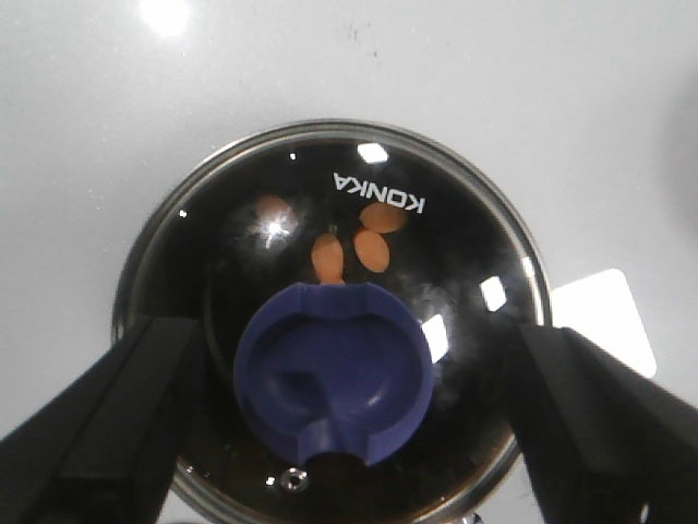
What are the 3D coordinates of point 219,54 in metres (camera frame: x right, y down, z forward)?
(-0.072, -0.101, 0.296)

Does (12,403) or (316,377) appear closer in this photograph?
(316,377)

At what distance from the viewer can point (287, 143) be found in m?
0.21

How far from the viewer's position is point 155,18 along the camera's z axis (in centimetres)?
29.5

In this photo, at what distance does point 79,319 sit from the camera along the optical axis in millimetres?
300

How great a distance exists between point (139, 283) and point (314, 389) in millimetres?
91

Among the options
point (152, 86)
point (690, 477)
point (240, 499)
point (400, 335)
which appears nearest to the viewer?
point (690, 477)

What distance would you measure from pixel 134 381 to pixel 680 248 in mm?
309

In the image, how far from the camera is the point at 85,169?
0.978 ft

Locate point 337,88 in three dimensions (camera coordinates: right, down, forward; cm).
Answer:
(-0.7, -8.3, 29.8)

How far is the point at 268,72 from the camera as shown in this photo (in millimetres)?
297

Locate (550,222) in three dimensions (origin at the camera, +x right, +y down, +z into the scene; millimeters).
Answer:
(112, -9, 302)

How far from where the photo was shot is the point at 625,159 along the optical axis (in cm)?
30.2

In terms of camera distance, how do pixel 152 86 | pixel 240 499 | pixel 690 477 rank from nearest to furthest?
pixel 690 477, pixel 240 499, pixel 152 86

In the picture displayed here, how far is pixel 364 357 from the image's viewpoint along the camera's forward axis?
0.543ft

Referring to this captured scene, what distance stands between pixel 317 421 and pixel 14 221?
23.0 centimetres

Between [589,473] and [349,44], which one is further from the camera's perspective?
[349,44]

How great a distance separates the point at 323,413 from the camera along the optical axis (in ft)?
0.54

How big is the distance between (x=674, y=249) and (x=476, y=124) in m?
0.13

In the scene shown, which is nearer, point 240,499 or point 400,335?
point 400,335

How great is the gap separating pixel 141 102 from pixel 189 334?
236 mm

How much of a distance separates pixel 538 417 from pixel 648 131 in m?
0.27

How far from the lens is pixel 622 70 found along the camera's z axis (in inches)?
11.87
